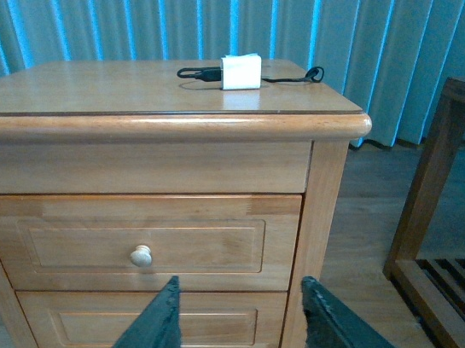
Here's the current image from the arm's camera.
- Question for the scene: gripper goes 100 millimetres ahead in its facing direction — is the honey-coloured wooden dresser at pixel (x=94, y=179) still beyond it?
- yes
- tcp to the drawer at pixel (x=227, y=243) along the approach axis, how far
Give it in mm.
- The axial distance from the jaws to the drawer at pixel (x=227, y=243) is 259 millimetres.
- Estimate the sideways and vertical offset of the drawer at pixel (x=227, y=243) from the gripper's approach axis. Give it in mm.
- To center the drawer at pixel (x=227, y=243) on the tool axis, the gripper moves 15 millimetres to the right and 172 millimetres down.
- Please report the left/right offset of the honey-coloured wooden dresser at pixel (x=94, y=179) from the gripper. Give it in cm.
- Seen from the wrist camera, the honey-coloured wooden dresser at pixel (x=94, y=179) is offset from the fingertips by 13.2 centimetres to the left.
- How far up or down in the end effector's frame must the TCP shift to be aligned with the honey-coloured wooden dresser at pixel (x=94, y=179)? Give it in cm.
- The up/down offset of the honey-coloured wooden dresser at pixel (x=94, y=179) from the tool axis, in the end effector's frame, is 8.7 centimetres down.
